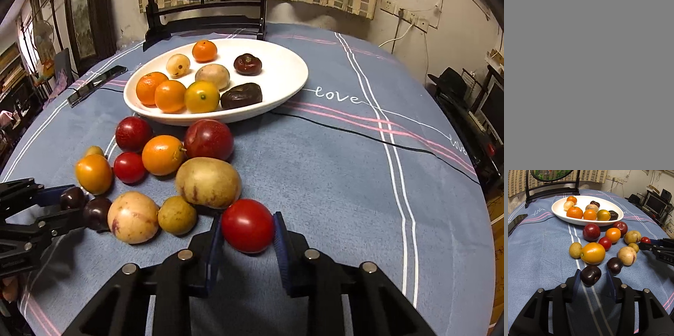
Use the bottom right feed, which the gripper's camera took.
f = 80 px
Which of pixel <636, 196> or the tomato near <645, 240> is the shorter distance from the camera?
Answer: The tomato near <645, 240>.
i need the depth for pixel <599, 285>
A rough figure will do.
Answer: 0.12 meters.
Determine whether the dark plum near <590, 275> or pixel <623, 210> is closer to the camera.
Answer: The dark plum near <590, 275>.
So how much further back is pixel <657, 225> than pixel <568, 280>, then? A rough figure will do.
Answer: 0.25 meters.
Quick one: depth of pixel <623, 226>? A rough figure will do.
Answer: 0.18 meters.
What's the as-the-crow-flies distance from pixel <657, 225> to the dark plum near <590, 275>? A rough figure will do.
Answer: 0.52 meters.
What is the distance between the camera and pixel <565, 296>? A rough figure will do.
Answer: 0.07 meters.
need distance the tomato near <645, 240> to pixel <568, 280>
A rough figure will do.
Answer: 0.20 meters.
